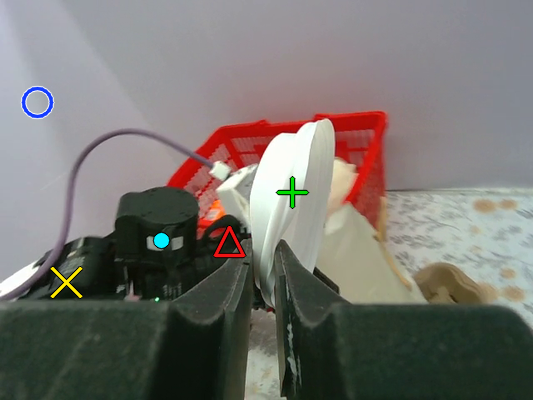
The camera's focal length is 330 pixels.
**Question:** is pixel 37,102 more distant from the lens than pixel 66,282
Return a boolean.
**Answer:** true

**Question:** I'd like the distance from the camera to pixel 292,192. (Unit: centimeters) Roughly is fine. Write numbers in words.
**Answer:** thirteen centimetres

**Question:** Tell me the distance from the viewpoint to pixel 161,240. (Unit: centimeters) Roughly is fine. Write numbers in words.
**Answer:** twenty-seven centimetres

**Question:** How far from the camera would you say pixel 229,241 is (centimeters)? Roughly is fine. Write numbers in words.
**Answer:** thirty-four centimetres

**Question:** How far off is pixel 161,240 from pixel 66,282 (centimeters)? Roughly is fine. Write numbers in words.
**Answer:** nine centimetres

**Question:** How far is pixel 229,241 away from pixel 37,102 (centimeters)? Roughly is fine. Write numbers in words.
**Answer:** seventy-four centimetres

